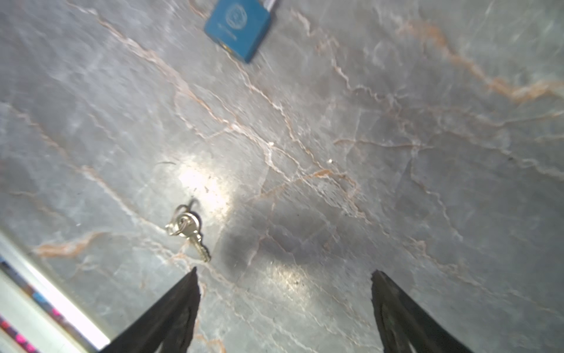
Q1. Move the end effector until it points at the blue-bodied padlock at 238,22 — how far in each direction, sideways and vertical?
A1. Left 2.1 cm, up 10.4 cm.

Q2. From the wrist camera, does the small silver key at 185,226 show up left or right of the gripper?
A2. Left.

